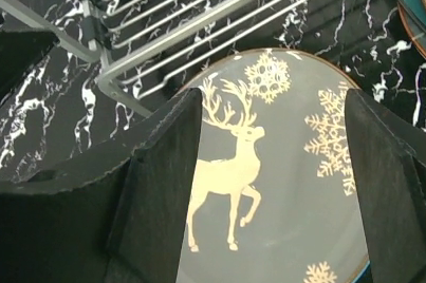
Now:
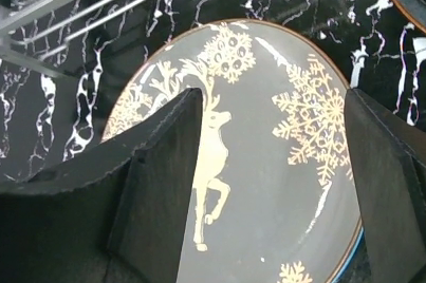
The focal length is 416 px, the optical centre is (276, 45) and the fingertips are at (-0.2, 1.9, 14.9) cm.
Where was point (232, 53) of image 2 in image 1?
[269, 77]
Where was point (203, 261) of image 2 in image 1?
[235, 260]
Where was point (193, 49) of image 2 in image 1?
[235, 71]
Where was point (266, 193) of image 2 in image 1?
[296, 201]
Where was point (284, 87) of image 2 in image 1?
[316, 109]
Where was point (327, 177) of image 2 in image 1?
[352, 189]
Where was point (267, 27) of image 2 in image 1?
[302, 56]
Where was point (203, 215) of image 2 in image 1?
[236, 219]
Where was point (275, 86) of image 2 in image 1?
[307, 107]
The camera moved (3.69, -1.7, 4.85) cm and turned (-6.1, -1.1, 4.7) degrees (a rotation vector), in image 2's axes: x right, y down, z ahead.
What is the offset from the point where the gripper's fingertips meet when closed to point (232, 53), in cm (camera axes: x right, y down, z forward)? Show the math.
In image 1: (269, 77)
Lens distortion: small
With the camera's turn undone = (269, 77) rotated by (6.1, 1.1, -4.7) degrees = (278, 33)
Shift in x = 278 - 232 = 46 px
Pixels from centre = 278 - 276 = 2 px
Depth = (focal length * move right - pixels from centre * move ahead) / shift = (416 * 3.69 - 2 * 4.85) / 46 = (1535.04 - 9.7) / 46 = 1525.34 / 46 = 33.2 cm
Right of the camera = (x - centre x) * depth / focal length = (232 - 276) * 33.2 / 416 = -3.5 cm
Down from the camera = (y - centre y) * depth / focal length = (53 - 45) * 33.2 / 416 = 0.6 cm
Offset = (right, down, depth) - fingertips = (-3.5, 0.6, 33.2) - (-0.2, 1.9, 14.9) = (-3.3, -1.3, 18.3) cm
Between the fingers? no
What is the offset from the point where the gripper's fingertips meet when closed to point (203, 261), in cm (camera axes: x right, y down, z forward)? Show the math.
In image 1: (235, 260)
Lens distortion: small
With the camera's turn undone = (235, 260) rotated by (6.1, 1.1, -4.7) degrees = (260, 209)
Shift in x = 260 - 203 = 57 px
Pixels from centre = 260 - 276 = -16 px
Depth = (focal length * move right - pixels from centre * move ahead) / shift = (416 * 3.69 - (-16) * 4.85) / 57 = (1535.04 - (-77.6)) / 57 = 1612.64 / 57 = 28.3 cm
Right of the camera ~ -5.1 cm
Down from the camera ~ 14.8 cm
Offset = (right, down, depth) - fingertips = (-5.1, 14.8, 28.3) - (-0.2, 1.9, 14.9) = (-4.9, 12.9, 13.4) cm
Between the fingers? no
